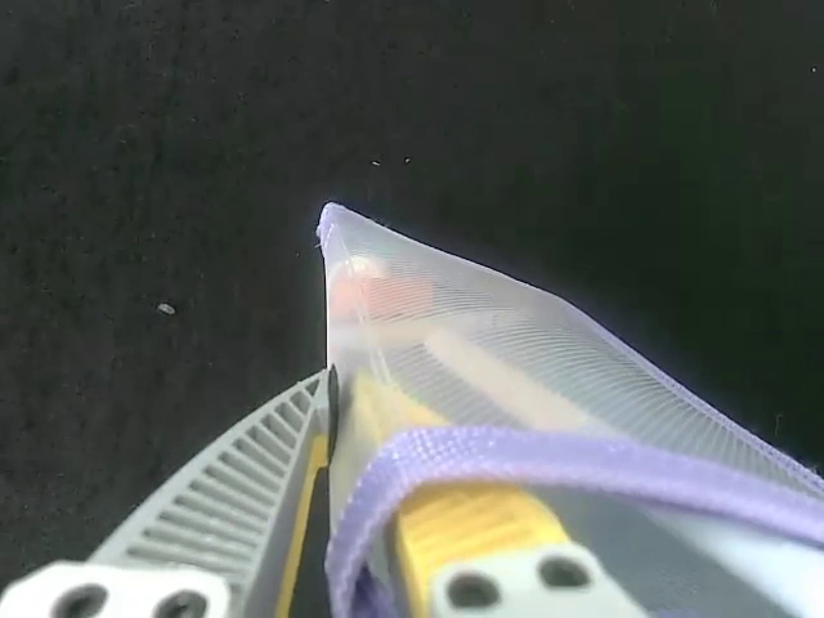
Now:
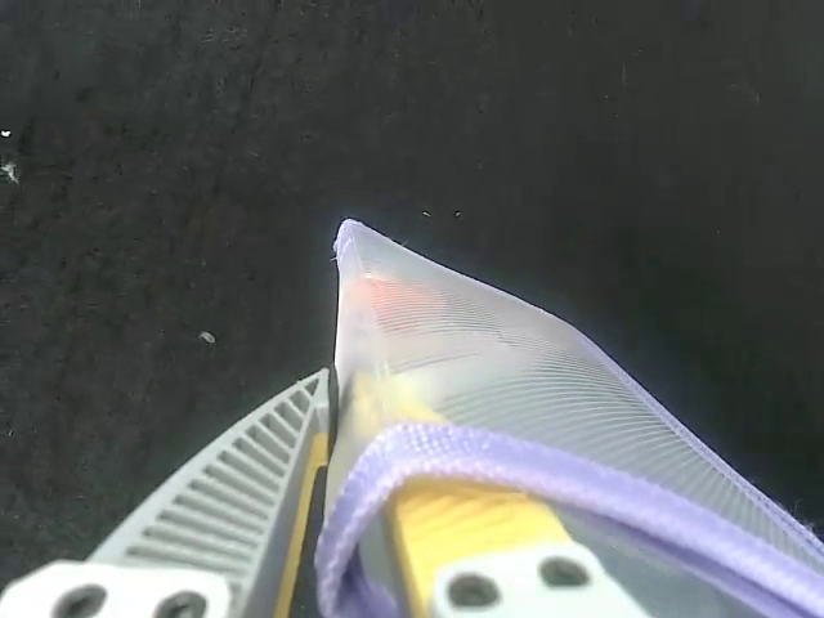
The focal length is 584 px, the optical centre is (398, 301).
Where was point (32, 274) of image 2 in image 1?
out of view
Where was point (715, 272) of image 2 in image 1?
[671, 195]
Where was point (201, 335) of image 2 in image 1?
[159, 307]
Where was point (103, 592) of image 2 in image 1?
on the gripper
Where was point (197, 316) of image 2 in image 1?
[153, 288]
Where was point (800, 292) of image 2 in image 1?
[759, 208]
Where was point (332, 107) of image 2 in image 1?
[266, 63]
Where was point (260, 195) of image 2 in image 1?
[203, 161]
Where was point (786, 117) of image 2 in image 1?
[736, 29]
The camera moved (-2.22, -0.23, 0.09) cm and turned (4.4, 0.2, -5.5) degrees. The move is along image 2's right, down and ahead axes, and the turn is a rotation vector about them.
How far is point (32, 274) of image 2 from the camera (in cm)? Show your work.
Match in image 1: out of view, so can't triangulate
Depth by eye ≈ 27.3 cm
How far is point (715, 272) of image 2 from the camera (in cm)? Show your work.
Match in image 1: (671, 195)
Lens distortion: small
Corrected for the turn = (671, 195) rotated by (-4.4, -0.2, 5.5) degrees = (673, 267)
Disparity in x = 673 − 715 = -42 px
Pixels from centre = 673 − 398 = 275 px
Depth = (focal length × move right − pixels from centre × move ahead) / disparity = (584 × (-2.22) − 275 × 0.09) / (-42) = (-1296.48 − 24.75) / (-42) = -1321.23 / (-42) = 31.5 cm
